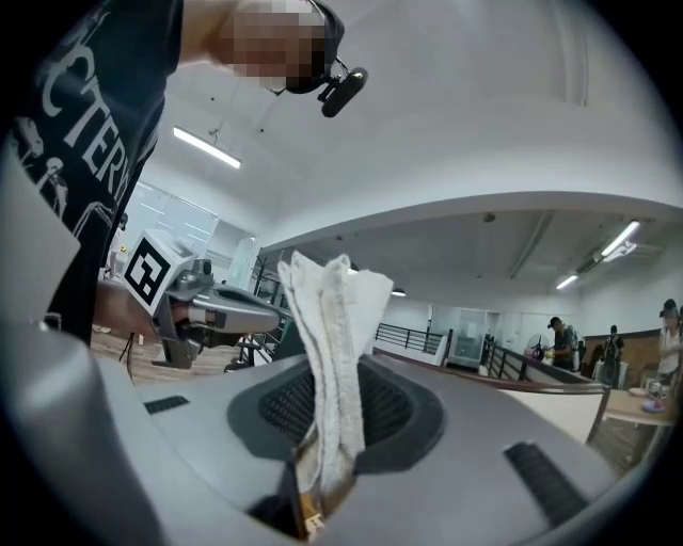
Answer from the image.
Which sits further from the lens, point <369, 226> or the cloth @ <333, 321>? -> point <369, 226>
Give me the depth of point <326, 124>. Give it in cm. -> 187.1cm
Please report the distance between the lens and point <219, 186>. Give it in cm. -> 240.8cm
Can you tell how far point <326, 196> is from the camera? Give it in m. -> 2.067m
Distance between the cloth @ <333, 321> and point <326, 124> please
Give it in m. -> 2.826m
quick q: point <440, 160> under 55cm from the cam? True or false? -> false
